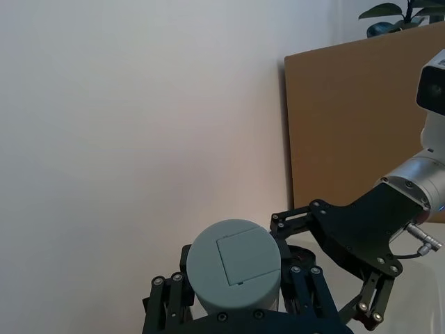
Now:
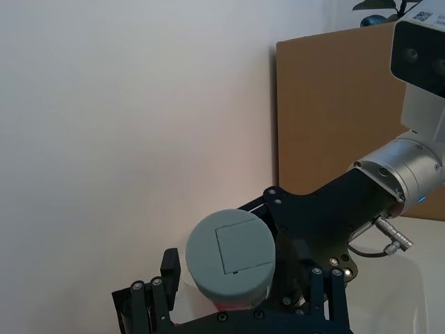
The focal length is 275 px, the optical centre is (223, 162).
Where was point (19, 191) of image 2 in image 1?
[58, 207]
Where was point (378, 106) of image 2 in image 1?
[388, 114]
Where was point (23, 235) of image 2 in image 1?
[63, 247]
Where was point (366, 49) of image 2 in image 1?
[372, 59]
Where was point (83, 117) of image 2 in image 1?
[110, 138]
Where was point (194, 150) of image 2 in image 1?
[210, 164]
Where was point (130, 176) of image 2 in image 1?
[152, 190]
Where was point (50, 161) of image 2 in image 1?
[84, 180]
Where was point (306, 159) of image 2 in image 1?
[319, 168]
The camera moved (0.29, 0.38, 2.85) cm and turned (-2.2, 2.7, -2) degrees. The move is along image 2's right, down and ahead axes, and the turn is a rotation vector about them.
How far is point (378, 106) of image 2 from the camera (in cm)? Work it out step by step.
Same point in image 1: (388, 114)
Lens distortion: small
Corrected for the turn = (388, 114) rotated by (2.2, -2.7, 2) degrees = (374, 110)
Disparity in x = 374 − 378 = -4 px, too small to triangulate
Depth by eye ≈ 71.2 cm
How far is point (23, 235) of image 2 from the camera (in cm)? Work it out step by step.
Same point in image 1: (63, 247)
Lens distortion: small
Corrected for the turn = (63, 247) rotated by (2.2, -2.7, 2) degrees = (44, 232)
Disparity in x = 44 − 23 = 21 px
Pixels from centre = 44 − 223 = -179 px
Depth = (focal length × move right − pixels from centre × move ahead) ÷ disparity = (275 × 0.29 − (-179) × 2.85) ÷ 21 = (79.75 − (-510.15)) ÷ 21 = 589.9 ÷ 21 = 28.1 cm
